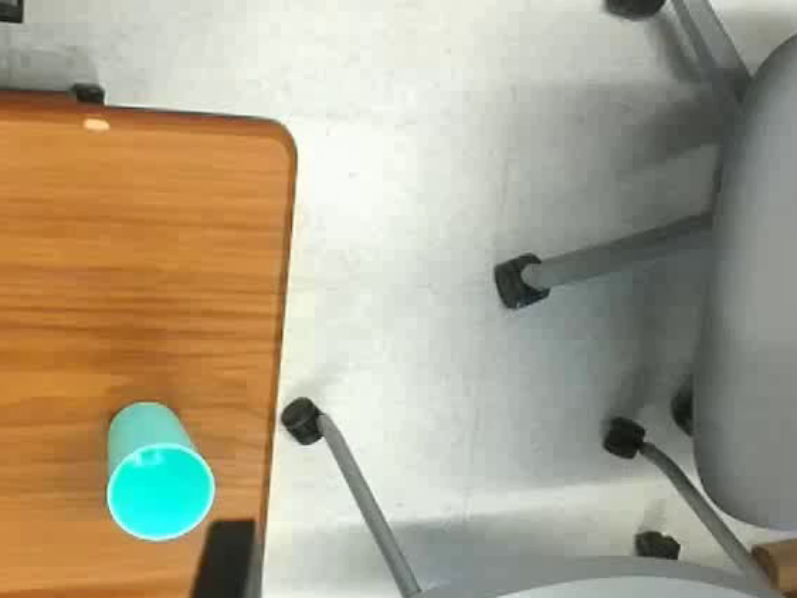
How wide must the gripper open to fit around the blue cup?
Roughly 45 mm
